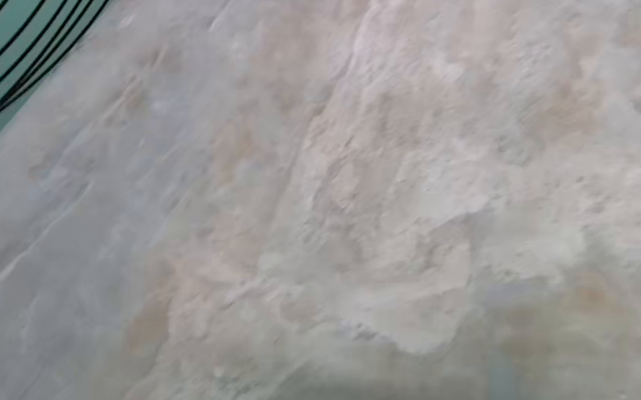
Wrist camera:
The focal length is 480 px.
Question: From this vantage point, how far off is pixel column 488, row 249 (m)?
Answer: 0.157

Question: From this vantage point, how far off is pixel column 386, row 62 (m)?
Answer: 0.213

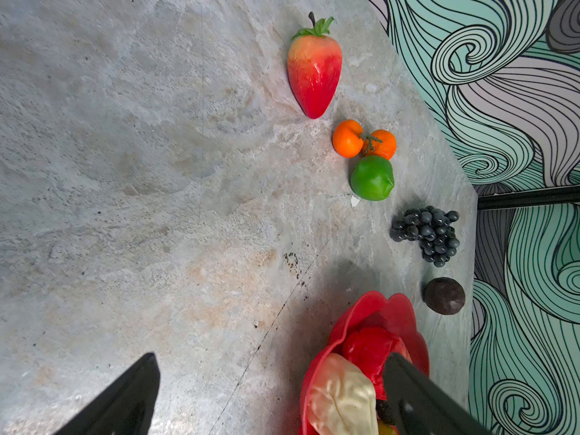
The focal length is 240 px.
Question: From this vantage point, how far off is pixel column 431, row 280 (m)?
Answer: 0.468

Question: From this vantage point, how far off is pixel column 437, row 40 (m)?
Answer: 0.476

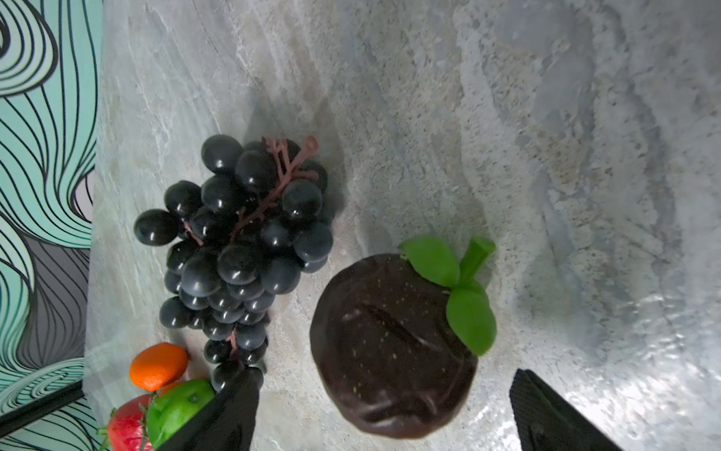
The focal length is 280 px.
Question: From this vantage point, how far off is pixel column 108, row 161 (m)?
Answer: 0.329

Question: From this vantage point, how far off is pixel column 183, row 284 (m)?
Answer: 0.130

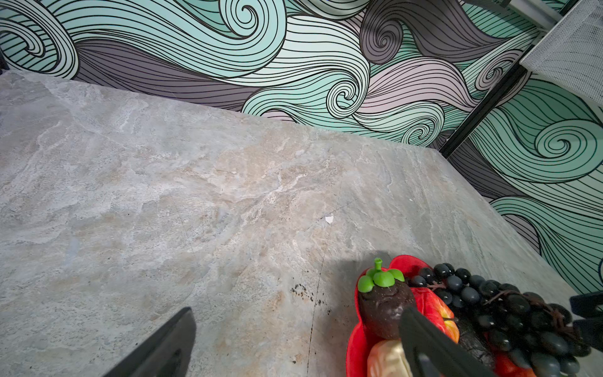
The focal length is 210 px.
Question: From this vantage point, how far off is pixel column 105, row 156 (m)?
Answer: 0.325

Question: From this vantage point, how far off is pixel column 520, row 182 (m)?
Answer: 0.617

